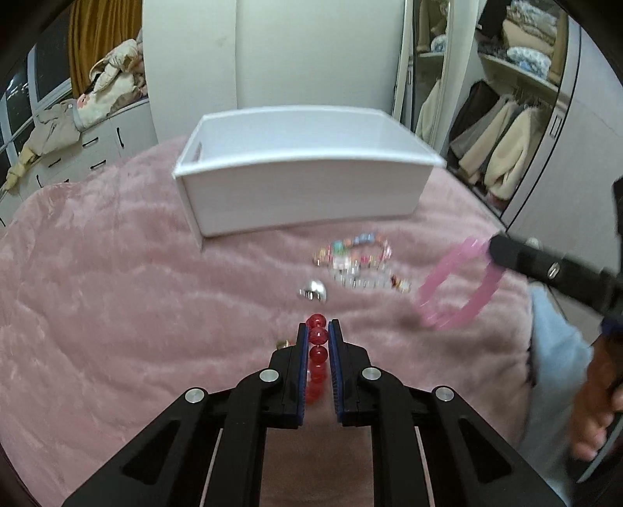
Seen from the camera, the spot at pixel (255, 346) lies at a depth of 19.8 centimeters.
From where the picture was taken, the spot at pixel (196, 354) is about 18.7 centimeters away.
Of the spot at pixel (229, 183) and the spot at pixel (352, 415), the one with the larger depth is the spot at pixel (229, 183).
